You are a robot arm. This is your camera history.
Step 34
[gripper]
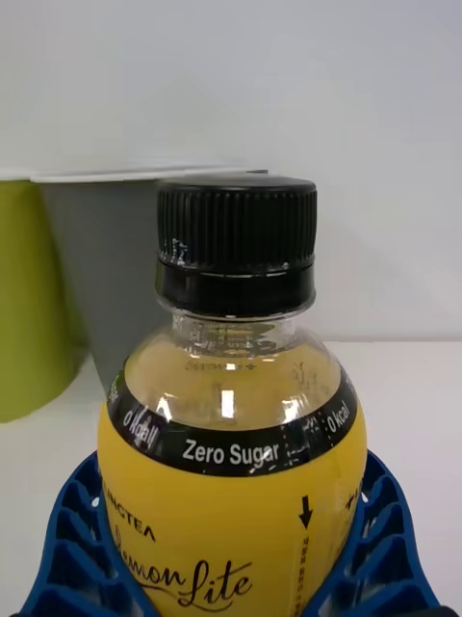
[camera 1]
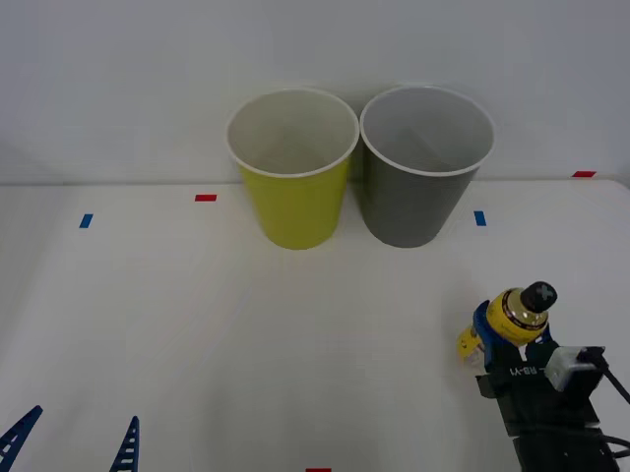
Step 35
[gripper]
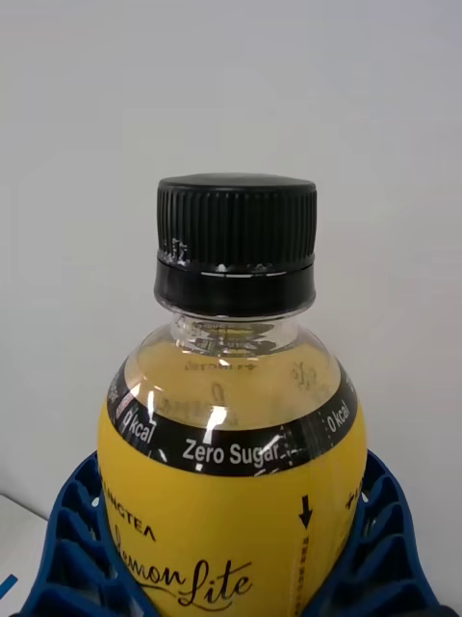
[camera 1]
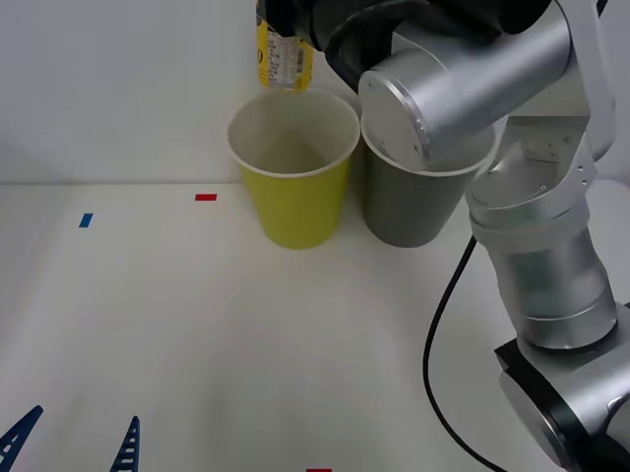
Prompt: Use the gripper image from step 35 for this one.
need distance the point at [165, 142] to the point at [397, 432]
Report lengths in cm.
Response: 27.2 cm.

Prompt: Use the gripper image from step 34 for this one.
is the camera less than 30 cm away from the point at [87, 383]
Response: Nope.

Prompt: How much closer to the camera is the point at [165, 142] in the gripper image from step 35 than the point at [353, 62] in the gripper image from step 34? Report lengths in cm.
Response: 10.0 cm.

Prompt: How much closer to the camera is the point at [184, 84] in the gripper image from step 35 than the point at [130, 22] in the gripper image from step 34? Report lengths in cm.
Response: 11.6 cm.

